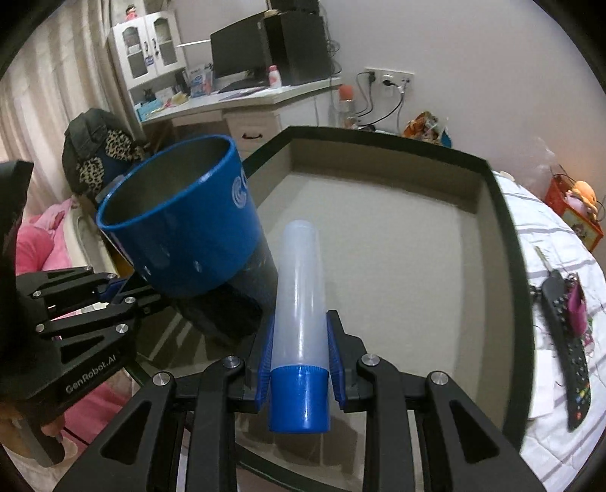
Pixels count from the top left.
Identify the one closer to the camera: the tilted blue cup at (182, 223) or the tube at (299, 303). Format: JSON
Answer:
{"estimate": "tilted blue cup"}
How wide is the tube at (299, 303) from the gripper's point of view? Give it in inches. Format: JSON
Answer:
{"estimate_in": 1.0}
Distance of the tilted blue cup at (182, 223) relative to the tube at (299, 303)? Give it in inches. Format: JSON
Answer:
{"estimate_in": 2.7}
